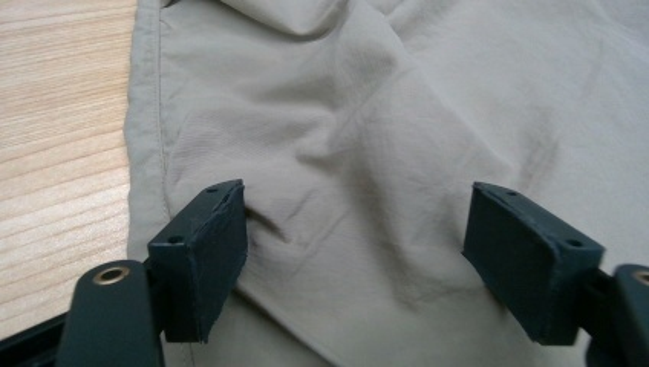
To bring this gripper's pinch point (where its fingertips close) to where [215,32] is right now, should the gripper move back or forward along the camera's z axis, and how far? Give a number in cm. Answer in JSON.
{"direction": "forward", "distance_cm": 4.2}

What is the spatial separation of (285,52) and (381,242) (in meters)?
0.10

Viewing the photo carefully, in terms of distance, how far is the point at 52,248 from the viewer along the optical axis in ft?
0.35

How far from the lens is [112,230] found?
0.10m

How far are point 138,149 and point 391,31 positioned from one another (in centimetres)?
11.9

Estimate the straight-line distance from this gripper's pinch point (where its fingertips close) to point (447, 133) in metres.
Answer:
0.05

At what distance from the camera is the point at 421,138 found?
4.80 inches

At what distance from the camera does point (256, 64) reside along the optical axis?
14.5cm

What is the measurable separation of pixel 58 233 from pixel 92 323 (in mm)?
80

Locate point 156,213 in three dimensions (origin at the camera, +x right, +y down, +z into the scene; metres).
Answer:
(-0.049, 0.009, 0.097)

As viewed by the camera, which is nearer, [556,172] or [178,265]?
[178,265]

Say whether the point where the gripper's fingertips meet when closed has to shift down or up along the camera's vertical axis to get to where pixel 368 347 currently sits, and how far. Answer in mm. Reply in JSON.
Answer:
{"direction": "down", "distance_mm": 38}

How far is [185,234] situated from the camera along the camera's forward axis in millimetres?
69

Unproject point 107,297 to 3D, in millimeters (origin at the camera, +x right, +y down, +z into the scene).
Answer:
(-37, 20, 57)

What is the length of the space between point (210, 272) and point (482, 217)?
0.07 m

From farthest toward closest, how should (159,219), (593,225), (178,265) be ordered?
(593,225) > (159,219) > (178,265)

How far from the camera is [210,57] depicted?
0.473 feet

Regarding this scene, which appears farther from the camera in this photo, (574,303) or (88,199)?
(88,199)

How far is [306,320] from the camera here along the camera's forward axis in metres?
0.10

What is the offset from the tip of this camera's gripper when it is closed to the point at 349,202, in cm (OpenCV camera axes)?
(-0.1, -0.1, 0.1)

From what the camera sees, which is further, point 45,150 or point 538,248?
point 45,150

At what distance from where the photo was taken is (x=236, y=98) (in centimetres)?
13.2

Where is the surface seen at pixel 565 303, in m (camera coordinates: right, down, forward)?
(0.050, 0.025, 0.069)

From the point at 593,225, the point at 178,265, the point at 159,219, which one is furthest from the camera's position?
the point at 593,225

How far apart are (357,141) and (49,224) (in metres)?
0.11

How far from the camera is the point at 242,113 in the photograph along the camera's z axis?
127 millimetres

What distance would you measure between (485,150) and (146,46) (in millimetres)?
151
